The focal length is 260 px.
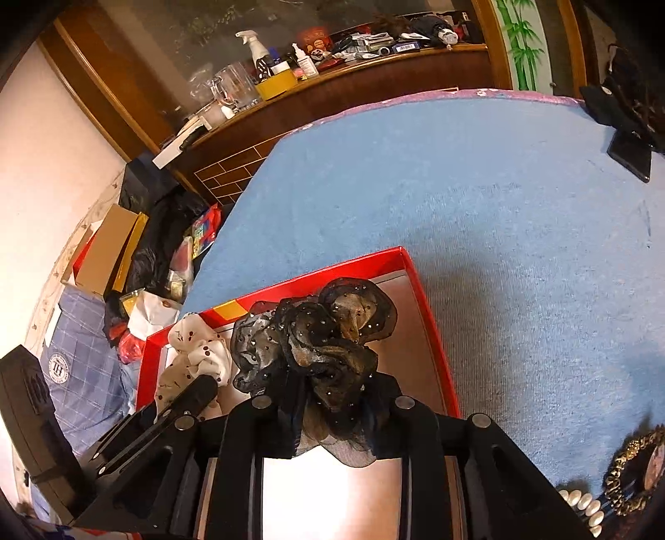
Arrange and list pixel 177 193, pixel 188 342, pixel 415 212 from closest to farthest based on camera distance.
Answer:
pixel 188 342 < pixel 415 212 < pixel 177 193

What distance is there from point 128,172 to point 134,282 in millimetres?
568

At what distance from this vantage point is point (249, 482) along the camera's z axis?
4.4 centimetres

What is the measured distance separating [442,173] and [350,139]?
176mm

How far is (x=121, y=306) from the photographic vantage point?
0.71 m

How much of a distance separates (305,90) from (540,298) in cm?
64.8

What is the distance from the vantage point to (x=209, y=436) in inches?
2.53

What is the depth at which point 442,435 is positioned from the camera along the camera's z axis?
64 mm

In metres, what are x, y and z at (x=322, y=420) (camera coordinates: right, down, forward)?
(-0.002, 0.053, 0.092)

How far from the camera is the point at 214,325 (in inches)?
8.22

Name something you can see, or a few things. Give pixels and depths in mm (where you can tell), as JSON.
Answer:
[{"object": "pearl bracelet", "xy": [582, 504]}, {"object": "white scrunchie", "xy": [195, 357], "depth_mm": 167}, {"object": "black phone", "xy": [629, 151]}, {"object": "black sheer scrunchie", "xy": [315, 344], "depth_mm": 99}]

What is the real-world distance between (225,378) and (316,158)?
0.32 metres

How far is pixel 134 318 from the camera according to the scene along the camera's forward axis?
0.61 meters

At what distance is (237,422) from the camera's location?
0.216 ft

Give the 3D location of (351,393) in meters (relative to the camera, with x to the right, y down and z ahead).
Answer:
(0.009, 0.039, 0.087)

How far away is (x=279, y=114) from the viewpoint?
0.57 meters

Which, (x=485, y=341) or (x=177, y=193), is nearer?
(x=485, y=341)

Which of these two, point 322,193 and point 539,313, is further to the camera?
point 322,193
